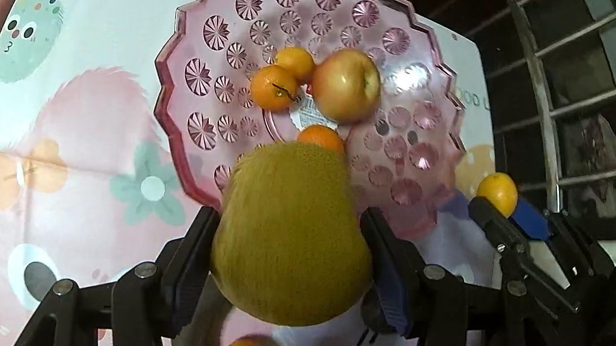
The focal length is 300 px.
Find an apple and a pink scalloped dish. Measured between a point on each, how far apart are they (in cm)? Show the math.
Apple: pixel (345, 84), depth ~ 23.7 cm
Pink scalloped dish: pixel (270, 5), depth ~ 25.6 cm
Gap in the image plane ~ 10.1 cm
Depth gap = 25.6 - 23.7 = 1.9 cm
Distance = sqrt(gap in the image plane**2 + depth gap**2) = sqrt(10.1**2 + 1.9**2) = 10.3 cm
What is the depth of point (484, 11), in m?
0.499
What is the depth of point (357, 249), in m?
0.085
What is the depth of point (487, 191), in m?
0.160
